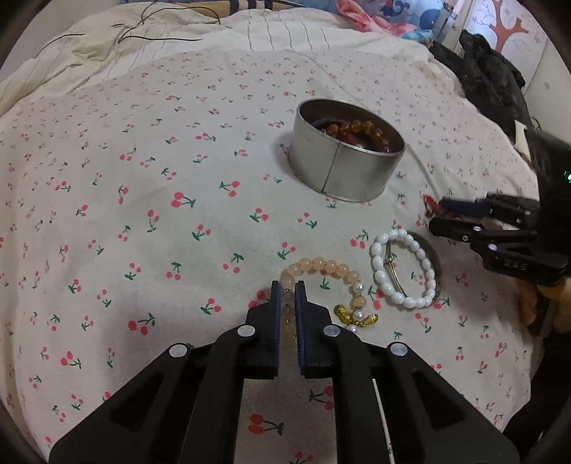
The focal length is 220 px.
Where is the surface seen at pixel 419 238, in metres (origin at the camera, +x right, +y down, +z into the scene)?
(0.118, 0.005, 0.166)

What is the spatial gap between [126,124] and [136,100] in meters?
0.068

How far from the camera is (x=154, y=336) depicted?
10.3 centimetres

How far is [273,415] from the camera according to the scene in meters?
0.085

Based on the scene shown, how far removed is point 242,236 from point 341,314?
7.8 cm

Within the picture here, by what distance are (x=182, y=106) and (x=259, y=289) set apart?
21.4cm

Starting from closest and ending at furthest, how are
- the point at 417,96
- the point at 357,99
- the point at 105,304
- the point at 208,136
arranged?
the point at 105,304 < the point at 208,136 < the point at 357,99 < the point at 417,96

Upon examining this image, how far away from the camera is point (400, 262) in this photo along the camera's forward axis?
0.152 meters

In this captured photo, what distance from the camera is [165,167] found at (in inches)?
6.07

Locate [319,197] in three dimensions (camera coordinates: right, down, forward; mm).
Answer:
(27, -27, 164)

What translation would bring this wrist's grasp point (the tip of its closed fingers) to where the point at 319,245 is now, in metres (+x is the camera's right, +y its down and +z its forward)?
(0.024, -0.026, 0.013)

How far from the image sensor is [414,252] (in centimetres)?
16.0

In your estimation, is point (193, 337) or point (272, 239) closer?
point (193, 337)

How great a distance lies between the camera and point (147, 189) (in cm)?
14.5

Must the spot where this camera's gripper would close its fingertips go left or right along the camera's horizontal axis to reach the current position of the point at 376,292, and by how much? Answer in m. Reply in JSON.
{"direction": "right", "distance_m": 0.063}

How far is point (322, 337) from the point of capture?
0.076m

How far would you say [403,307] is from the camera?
134 mm

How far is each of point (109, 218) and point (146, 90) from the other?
0.736 ft

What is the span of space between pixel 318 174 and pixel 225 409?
0.156 metres

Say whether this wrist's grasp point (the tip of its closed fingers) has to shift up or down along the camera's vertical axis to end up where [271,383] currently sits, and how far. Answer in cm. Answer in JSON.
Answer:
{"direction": "down", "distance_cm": 4.4}

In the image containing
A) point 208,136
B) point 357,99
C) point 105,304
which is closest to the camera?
point 105,304

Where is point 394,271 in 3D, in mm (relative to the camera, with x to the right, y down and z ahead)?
(82, 28, 147)

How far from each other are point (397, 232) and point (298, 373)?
12.7cm

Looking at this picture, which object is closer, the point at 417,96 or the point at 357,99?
the point at 357,99

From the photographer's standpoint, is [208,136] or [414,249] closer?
[414,249]

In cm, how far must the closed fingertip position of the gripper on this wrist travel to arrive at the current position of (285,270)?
1.2

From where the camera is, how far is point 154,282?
4.74 inches
